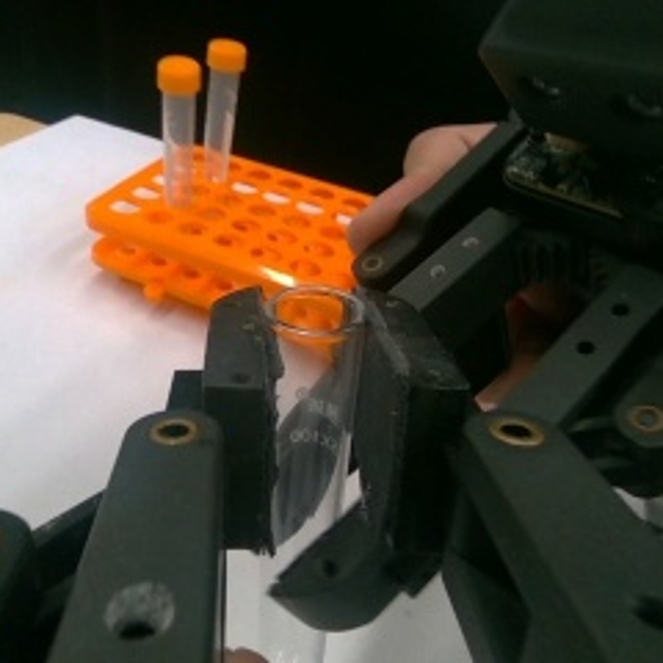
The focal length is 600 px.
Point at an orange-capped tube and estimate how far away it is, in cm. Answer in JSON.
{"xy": [178, 70], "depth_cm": 29.4}
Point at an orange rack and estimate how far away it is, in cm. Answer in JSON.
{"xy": [261, 230], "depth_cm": 34.0}
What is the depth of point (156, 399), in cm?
29.8
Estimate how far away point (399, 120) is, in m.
1.003
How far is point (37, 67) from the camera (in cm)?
132.5
